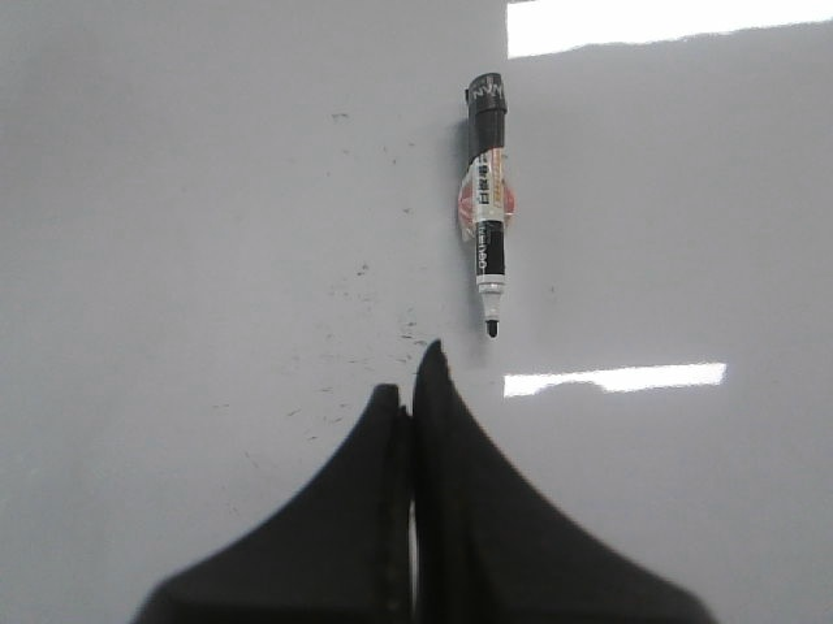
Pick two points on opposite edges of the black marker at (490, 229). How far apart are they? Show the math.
Real size ≈ 13.8 cm
Edge pixels: (485, 74), (494, 335)
Size in pixels = √((494 − 485)² + (335 − 74)²) = 261 px
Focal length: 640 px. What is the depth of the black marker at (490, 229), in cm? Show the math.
Distance = focal length × real size / size in pixels = 640 × 13.8 / 261 = 33.8 cm
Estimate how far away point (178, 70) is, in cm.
39.2
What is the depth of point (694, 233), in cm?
34.4
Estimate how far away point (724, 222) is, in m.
0.343
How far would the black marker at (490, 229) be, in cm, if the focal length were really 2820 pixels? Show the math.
Distance = focal length × real size / size in pixels = 2820 × 13.8 / 261 = 149.1 cm
